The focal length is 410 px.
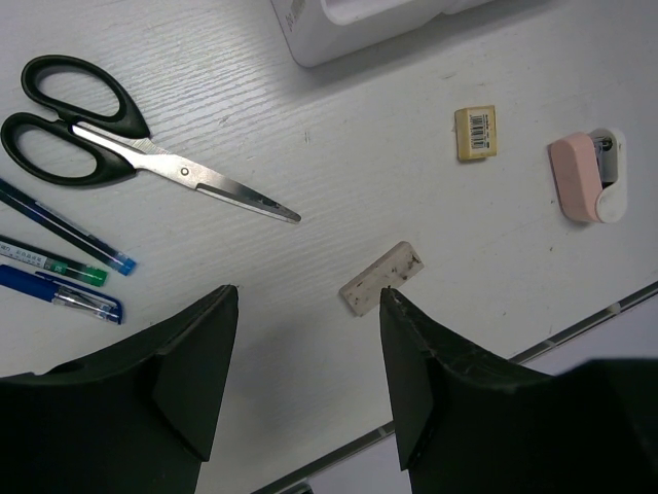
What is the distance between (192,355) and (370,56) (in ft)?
0.704

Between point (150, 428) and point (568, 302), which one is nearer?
point (150, 428)

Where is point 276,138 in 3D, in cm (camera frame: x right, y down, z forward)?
(-2.7, -6.6, 23.8)

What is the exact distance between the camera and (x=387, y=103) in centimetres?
25.2

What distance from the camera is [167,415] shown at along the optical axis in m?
0.084

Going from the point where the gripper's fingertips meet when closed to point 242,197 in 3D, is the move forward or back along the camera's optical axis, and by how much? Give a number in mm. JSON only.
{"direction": "forward", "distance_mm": 87}

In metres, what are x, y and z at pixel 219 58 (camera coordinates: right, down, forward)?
(-0.057, -0.108, 0.224)

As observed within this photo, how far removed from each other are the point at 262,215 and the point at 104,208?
0.087 metres

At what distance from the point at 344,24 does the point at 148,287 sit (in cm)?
17.2

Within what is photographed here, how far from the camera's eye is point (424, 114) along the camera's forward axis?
0.850ft

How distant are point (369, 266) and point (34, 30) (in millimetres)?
222

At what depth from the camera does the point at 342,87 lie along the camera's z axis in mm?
244

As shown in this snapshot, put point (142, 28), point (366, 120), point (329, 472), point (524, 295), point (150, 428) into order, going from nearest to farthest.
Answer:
point (150, 428), point (142, 28), point (366, 120), point (329, 472), point (524, 295)

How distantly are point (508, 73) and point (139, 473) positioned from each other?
300 mm

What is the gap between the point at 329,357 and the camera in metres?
0.267

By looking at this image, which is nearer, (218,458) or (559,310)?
(218,458)

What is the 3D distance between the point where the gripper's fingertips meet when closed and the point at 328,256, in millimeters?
108

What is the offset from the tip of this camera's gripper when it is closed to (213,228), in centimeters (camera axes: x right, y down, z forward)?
(-5.8, -3.0, 8.7)

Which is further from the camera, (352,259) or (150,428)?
(352,259)

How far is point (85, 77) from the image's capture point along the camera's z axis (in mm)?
208

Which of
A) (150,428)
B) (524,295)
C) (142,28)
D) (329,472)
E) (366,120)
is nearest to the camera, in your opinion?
(150,428)

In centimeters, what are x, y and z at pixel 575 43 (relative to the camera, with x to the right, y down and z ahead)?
(17.8, -14.5, 28.0)

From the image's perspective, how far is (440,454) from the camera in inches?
2.81

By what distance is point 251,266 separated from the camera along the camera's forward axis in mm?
245

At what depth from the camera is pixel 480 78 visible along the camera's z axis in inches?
10.46

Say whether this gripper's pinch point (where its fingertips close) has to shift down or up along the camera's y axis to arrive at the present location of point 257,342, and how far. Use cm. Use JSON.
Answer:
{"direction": "down", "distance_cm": 4.0}

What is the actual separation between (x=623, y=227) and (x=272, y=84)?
28.9cm
